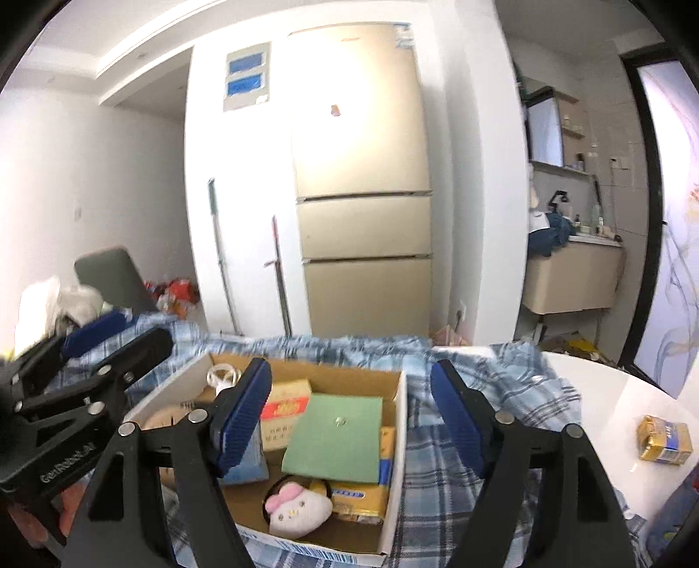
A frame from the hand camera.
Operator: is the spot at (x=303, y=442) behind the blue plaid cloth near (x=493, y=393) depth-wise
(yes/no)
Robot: No.
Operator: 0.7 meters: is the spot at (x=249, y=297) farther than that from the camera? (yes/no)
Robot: Yes.
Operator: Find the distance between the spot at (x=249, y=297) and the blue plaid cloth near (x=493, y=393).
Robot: Best guess: 1.68 meters.
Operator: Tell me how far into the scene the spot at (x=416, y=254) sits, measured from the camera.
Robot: The camera is 1.03 meters from the spot at (x=416, y=254).
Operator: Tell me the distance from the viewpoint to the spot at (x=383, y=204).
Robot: Estimated at 0.97 meters.
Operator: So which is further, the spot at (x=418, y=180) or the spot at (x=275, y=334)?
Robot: That's the spot at (x=275, y=334).
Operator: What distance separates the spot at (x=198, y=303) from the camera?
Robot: Depth: 2.65 meters.
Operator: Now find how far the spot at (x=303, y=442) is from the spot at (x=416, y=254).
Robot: ~0.93 meters
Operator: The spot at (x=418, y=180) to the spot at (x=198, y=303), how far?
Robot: Just about 2.64 meters.
